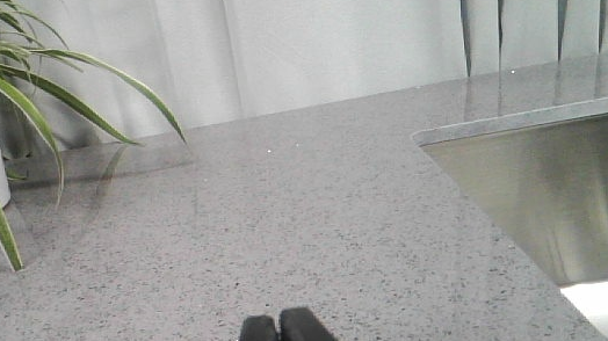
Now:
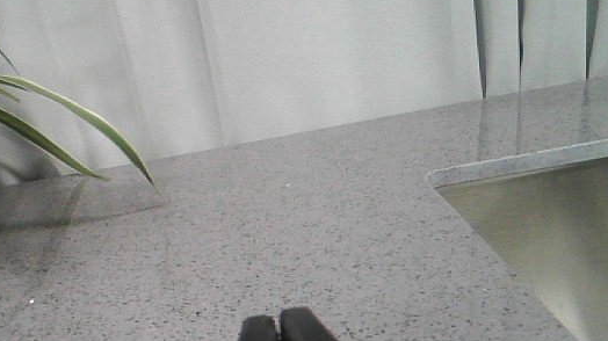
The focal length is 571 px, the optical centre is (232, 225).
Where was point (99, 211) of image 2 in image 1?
[139, 168]
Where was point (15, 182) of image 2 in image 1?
[64, 149]
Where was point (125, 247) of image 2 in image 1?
[165, 191]
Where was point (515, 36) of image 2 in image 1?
[496, 23]
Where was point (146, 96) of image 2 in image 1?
[177, 75]
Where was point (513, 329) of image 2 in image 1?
[460, 229]
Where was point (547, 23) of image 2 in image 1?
[523, 12]
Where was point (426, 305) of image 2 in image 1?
[399, 217]
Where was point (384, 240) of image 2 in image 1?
[372, 179]
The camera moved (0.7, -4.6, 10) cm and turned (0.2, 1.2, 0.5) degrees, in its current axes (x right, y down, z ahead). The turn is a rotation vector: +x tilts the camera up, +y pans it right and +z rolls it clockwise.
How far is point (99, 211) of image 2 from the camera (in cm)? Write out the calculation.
Match in image 1: (139, 168)
Lens distortion: small
Corrected for the turn = (139, 168) rotated by (-0.2, -1.2, -0.5) degrees = (126, 171)
Disparity in y = 171 − 211 = -40 px
Pixels from centre = 171 − 225 = -54 px
Depth = (focal length × move down − pixels from centre × move ahead) ÷ disparity = (571 × (-4.6) − (-54) × 10) ÷ (-40) = (-2626.6 − (-540)) ÷ (-40) = -2086.6 ÷ (-40) = 52.2 cm
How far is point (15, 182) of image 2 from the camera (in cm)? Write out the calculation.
Match in image 1: (64, 149)
Lens distortion: small
Corrected for the turn = (64, 149) rotated by (-0.2, -1.2, -0.5) degrees = (50, 152)
Disparity in x = 50 − 15 = 35 px
Pixels from centre = 50 − 232 = -182 px
Depth = (focal length × move right − pixels from centre × move ahead) ÷ disparity = (571 × 0.7 − (-182) × 10) ÷ 35 = (399.7 − (-1820)) ÷ 35 = 2219.7 ÷ 35 = 63.4 cm
